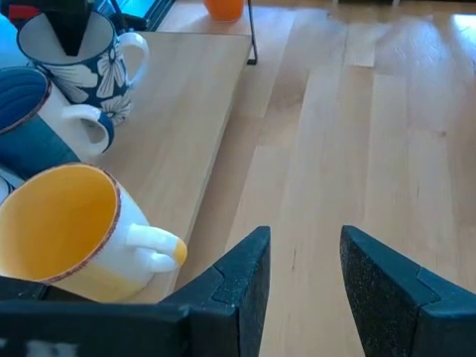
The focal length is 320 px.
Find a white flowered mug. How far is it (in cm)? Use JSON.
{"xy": [89, 75], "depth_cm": 30.6}
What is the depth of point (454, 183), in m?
0.367
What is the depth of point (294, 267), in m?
0.329
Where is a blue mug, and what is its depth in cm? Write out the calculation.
Position in the image: (19, 123)
Edge pixels: (5, 165), (54, 86)
Size in pixels = sqrt((54 - 5)^2 + (165 - 86)^2) = 93 px
Physical size: about 7.8 cm
Depth = focal length * physical size / size in pixels = 320 * 7.8 / 93 = 26.8 cm
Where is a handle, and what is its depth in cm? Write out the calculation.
Position in the image: (154, 238)
Edge pixels: (126, 240), (184, 259)
Size in pixels = sqrt((184 - 126)^2 + (259 - 240)^2) = 61 px
Physical size: about 4.3 cm
Depth = focal length * physical size / size in pixels = 320 * 4.3 / 61 = 22.6 cm
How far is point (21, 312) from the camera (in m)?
0.035
